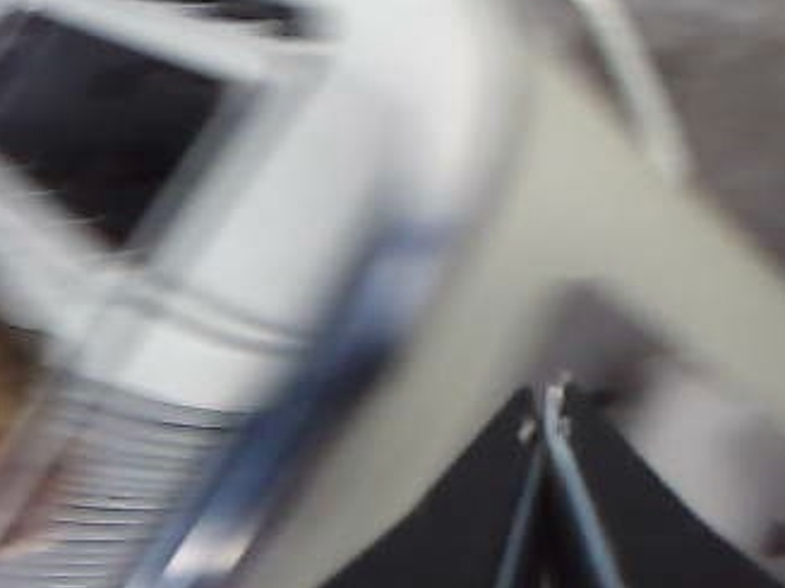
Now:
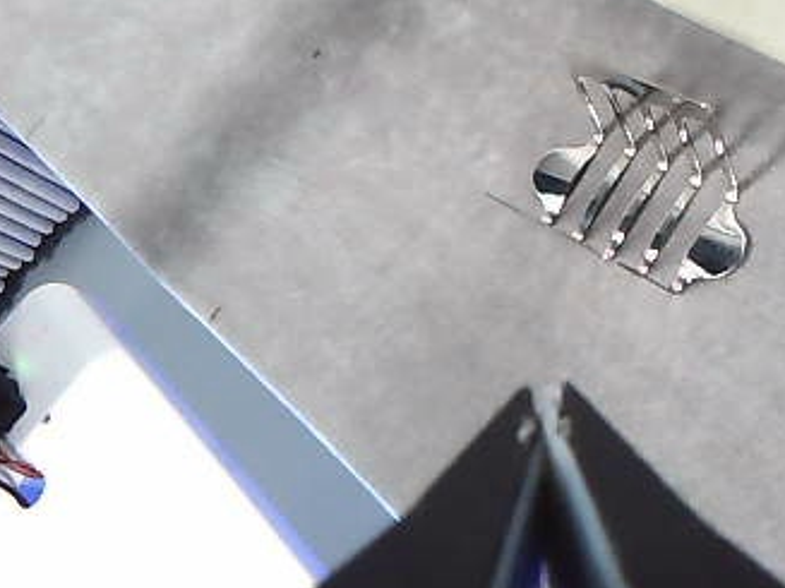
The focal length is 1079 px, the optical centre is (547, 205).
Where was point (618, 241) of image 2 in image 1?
out of view
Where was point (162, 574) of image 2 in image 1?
out of view
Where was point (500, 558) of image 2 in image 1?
on the gripper
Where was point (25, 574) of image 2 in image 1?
out of view
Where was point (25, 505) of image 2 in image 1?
out of view
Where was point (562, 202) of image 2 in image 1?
out of view
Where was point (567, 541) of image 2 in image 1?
on the gripper
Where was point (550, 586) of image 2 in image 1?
on the gripper
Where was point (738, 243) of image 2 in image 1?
out of view
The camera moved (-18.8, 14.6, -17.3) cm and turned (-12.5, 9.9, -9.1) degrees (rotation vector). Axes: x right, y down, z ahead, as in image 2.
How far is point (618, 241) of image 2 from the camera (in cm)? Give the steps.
Same point in image 1: out of view, so can't triangulate
Depth ≈ 48.2 cm
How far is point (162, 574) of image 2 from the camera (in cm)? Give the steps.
Same point in image 1: out of view, so can't triangulate
Depth ≈ 51.8 cm
